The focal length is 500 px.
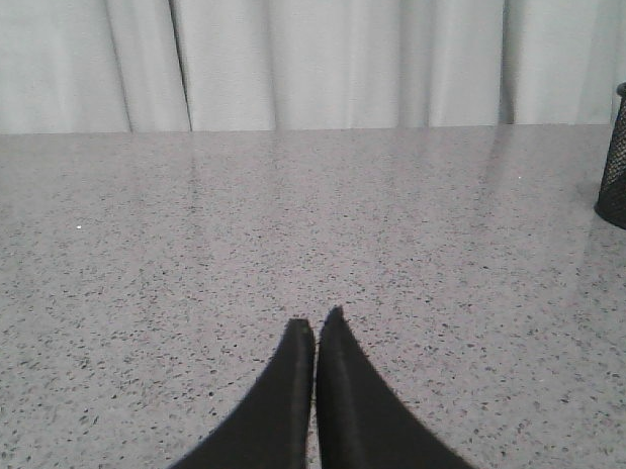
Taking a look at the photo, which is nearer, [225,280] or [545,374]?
[545,374]

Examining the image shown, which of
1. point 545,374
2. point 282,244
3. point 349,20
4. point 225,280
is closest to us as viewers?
point 545,374

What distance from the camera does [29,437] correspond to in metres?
0.205

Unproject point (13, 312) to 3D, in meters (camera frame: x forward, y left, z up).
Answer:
(0.280, 0.164, -0.043)

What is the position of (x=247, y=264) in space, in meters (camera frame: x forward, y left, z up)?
(0.327, 0.043, -0.019)

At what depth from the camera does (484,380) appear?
231 mm

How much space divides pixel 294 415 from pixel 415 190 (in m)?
0.385

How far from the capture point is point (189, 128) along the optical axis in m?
0.621

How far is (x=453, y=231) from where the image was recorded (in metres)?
0.367

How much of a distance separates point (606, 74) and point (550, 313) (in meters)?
0.500

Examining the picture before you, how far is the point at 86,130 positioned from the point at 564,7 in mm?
597

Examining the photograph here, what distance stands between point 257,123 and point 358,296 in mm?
387

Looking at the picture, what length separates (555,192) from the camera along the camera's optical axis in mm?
436

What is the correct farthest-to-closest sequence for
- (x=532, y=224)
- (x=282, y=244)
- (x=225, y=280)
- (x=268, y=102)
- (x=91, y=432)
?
(x=268, y=102)
(x=532, y=224)
(x=282, y=244)
(x=225, y=280)
(x=91, y=432)

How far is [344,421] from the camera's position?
75 mm

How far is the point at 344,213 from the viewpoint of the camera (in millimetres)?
397

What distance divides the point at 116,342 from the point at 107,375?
0.080ft

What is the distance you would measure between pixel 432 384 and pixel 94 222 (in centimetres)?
28.1

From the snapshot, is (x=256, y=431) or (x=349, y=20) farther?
(x=349, y=20)

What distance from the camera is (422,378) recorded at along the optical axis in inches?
9.15

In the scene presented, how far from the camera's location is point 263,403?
7.9 centimetres

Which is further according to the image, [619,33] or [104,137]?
[619,33]

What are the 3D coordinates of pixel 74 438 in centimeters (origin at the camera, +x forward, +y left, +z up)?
(20.4, 9.5, -8.1)
